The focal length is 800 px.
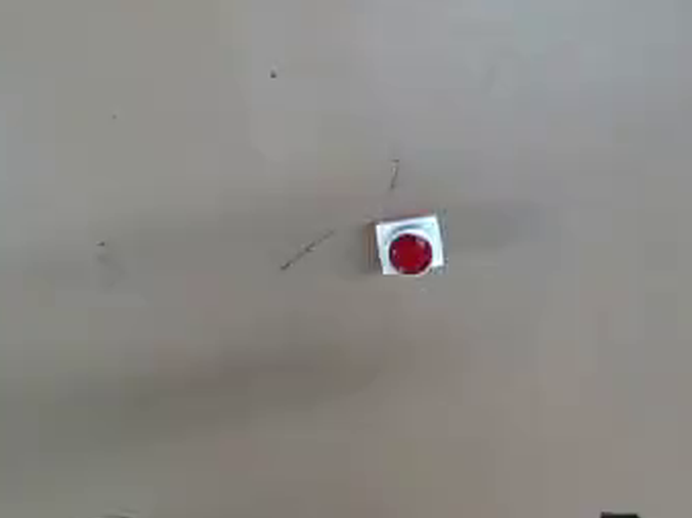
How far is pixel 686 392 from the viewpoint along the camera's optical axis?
0.517m

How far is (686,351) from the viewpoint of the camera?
51.2 cm

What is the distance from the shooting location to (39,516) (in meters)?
0.569

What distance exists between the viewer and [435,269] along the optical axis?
51.5cm

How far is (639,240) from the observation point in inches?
19.72

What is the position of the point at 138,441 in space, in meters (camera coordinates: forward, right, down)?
(0.553, -0.139, 0.123)

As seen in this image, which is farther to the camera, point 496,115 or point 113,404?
point 113,404

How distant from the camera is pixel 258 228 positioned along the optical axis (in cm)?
51.9

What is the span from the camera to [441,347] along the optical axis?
20.64 inches

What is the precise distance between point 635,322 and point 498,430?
11.7cm

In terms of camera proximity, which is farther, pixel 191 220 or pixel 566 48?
pixel 191 220

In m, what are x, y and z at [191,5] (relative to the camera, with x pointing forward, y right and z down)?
(0.495, -0.094, -0.156)

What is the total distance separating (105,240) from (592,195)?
0.316 metres

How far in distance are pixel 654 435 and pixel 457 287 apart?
0.558 feet

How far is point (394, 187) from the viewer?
0.507 metres

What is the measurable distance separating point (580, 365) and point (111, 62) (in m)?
0.359

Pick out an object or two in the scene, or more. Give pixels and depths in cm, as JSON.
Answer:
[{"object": "red switch", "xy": [410, 250], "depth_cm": 43.8}]
